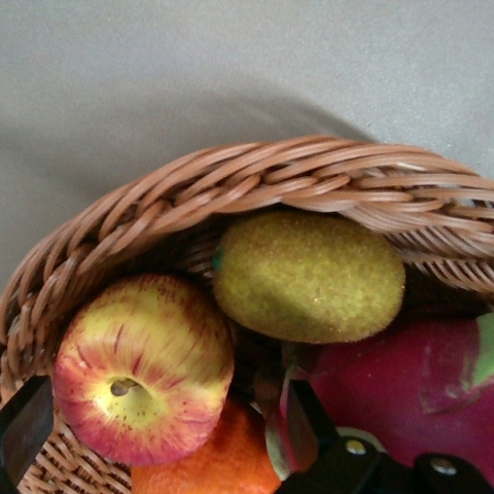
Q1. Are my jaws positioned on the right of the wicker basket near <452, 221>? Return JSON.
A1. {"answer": false}

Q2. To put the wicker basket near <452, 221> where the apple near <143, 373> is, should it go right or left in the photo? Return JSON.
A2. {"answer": "left"}

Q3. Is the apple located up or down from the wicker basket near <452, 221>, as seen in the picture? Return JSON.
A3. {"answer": "down"}

